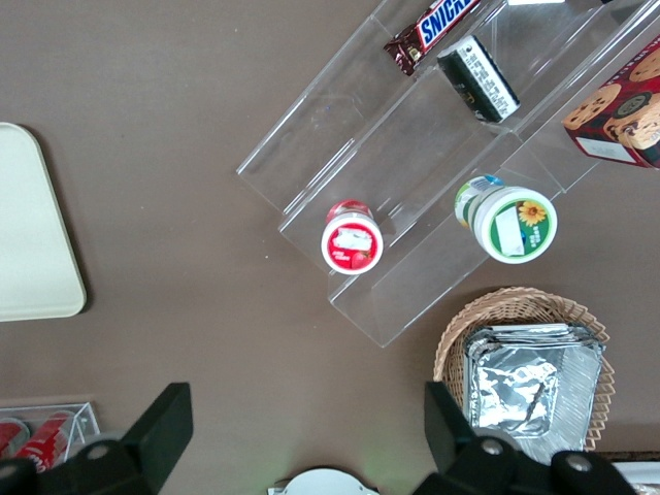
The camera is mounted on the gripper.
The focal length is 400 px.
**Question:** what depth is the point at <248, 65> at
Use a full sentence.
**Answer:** The point at <248, 65> lies at roughly 46.4 cm from the camera.

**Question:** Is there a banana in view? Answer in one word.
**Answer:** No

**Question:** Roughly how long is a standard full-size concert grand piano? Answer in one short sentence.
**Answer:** A concert grand piano is about 2.7 metres long.

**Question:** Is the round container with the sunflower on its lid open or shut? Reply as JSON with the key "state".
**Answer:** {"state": "shut"}

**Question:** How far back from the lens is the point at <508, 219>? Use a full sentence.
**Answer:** By my estimate, the point at <508, 219> is 27.9 cm from the camera.

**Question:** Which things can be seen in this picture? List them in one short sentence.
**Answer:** There is a clear plastic rack, a chocolate bar, a dark box with a barcode, a cookie box, two lidded tubs, a wicker basket with a silver foil packet, a pale tray, red cans or bottles in a clear bin, a white rounded object and black gripper parts.

